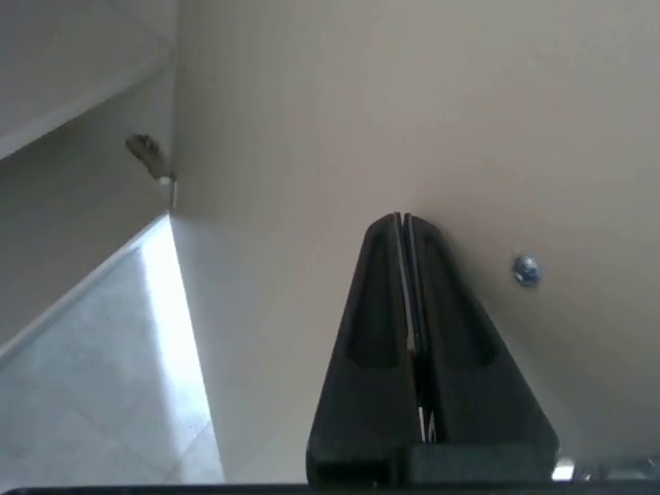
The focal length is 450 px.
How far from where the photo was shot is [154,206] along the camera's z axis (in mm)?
681

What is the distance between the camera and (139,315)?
29.05 inches

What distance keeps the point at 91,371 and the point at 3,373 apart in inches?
4.09

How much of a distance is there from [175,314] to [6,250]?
247mm

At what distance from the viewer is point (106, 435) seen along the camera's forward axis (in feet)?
2.12

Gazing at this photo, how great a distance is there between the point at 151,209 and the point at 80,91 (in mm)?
311

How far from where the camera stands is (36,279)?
0.59 meters

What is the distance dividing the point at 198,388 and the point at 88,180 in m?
0.35

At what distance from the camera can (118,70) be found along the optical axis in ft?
1.34

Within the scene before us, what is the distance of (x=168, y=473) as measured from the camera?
0.66m

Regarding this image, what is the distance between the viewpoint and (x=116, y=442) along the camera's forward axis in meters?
0.65

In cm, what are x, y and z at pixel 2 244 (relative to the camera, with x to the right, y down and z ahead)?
(-40.5, -0.4, 59.1)

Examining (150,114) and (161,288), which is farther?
(161,288)

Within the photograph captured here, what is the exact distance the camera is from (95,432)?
2.118 ft

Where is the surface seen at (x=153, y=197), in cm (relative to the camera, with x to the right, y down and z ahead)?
(-25.5, -7.3, 67.7)

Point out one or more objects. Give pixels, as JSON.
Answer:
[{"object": "door", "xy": [591, 164]}]

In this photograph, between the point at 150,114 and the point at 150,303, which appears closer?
the point at 150,114
